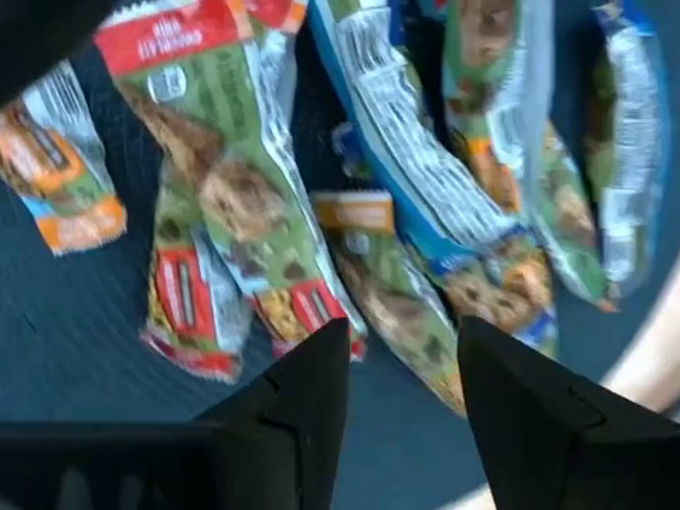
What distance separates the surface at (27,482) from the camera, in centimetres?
3.7 cm
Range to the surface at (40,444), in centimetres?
3.6 cm
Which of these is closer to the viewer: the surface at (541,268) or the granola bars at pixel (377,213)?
the granola bars at pixel (377,213)
